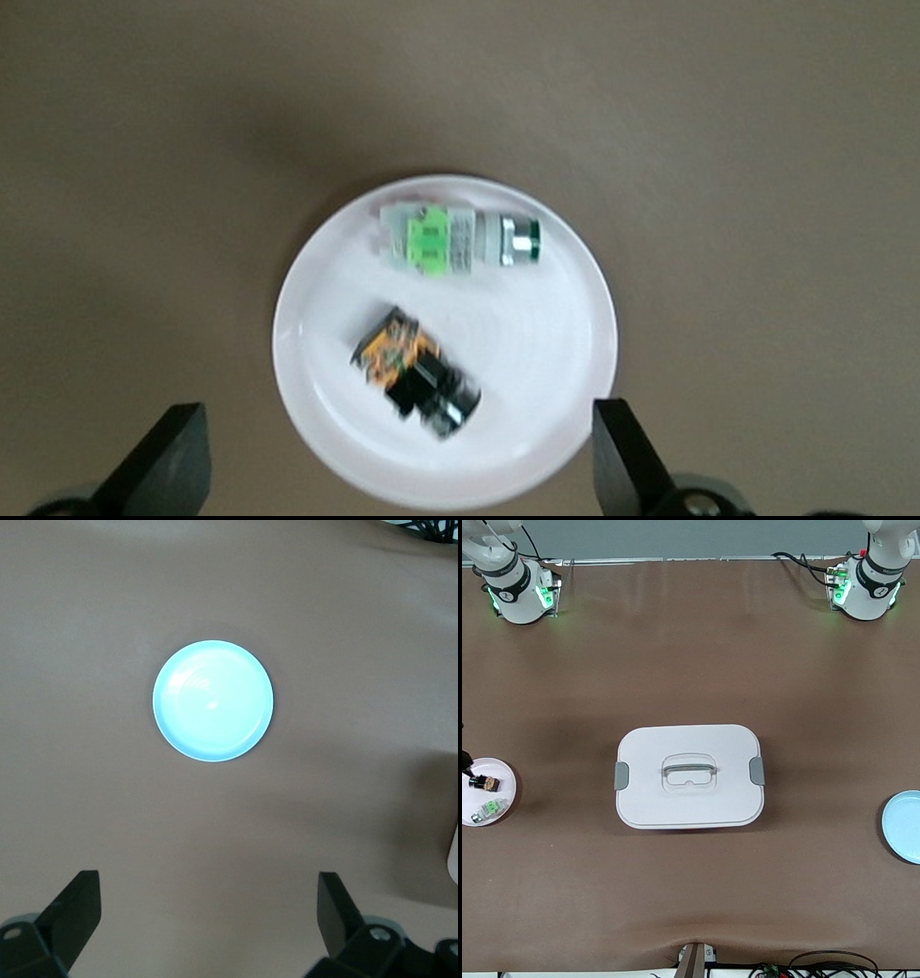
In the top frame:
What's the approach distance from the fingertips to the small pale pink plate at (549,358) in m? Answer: Still 0.192 m.
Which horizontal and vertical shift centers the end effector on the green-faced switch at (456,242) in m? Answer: Move 0.019 m to the right and 0.007 m up to align with the green-faced switch at (456,242).
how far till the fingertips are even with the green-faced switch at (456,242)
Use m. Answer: The green-faced switch at (456,242) is 0.168 m ahead.
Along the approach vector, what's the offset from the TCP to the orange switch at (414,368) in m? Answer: 0.168 m forward.
